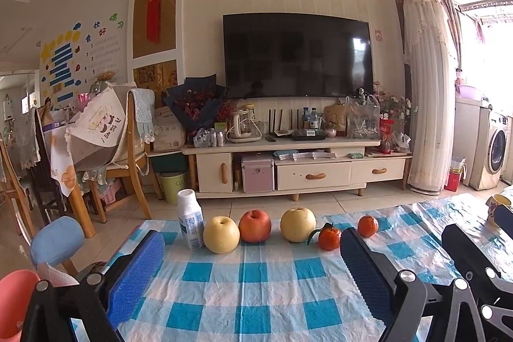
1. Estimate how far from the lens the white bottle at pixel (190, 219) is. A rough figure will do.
44 centimetres
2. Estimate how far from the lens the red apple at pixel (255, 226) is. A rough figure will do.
47 centimetres
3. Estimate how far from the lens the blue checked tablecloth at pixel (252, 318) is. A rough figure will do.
29 centimetres
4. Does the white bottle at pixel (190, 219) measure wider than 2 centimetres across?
yes
